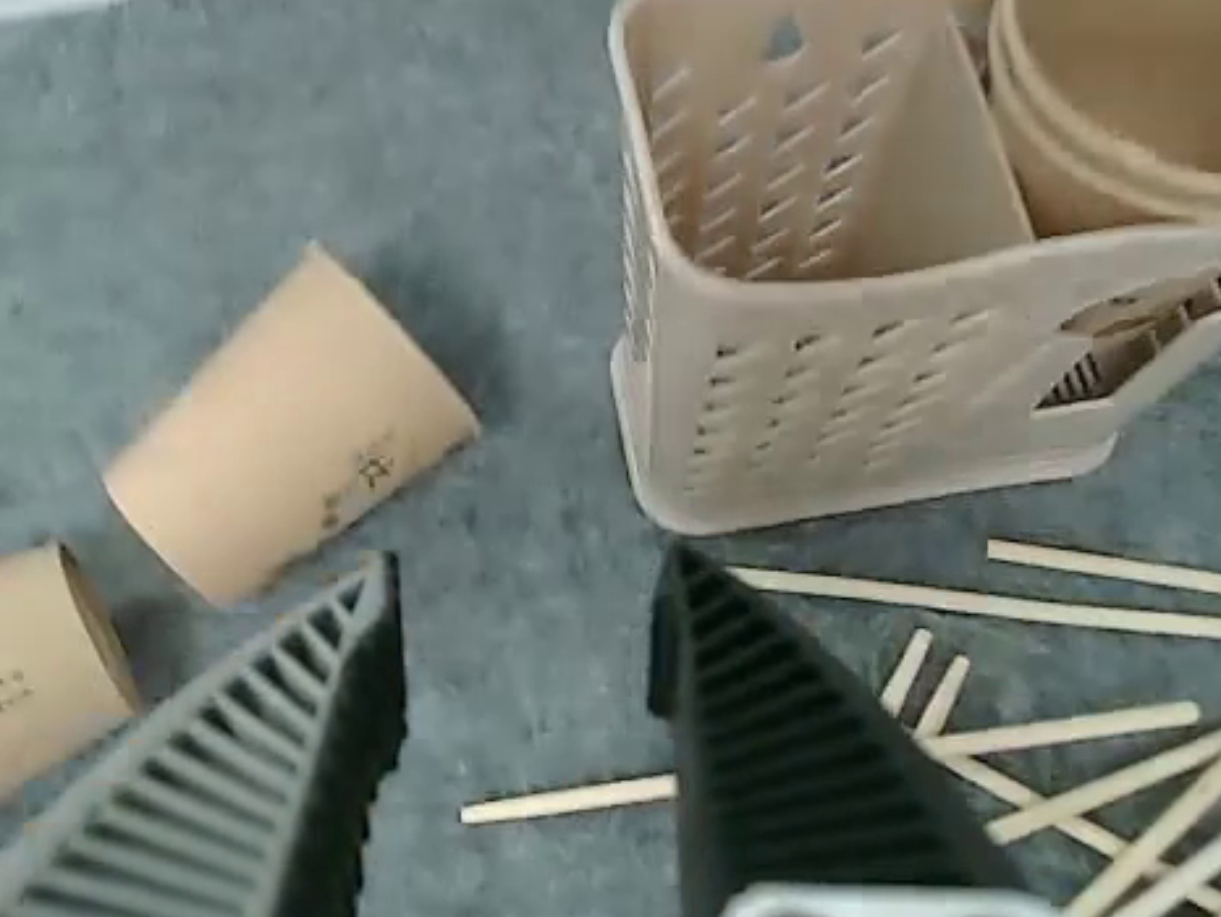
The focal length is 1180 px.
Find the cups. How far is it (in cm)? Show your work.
Pixel: (294, 433)
Edge pixels: (155, 550), (402, 331)
Apparent size = √((402 − 155)² + (550 − 331)²) = 330 px
Actual size ≈ 9.0 cm
Depth = focal length × actual size ÷ apparent size = 1180 × 9.0 ÷ 330 = 32.2 cm
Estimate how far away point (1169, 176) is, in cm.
22.6
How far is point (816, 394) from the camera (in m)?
0.25
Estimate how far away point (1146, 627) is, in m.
0.32
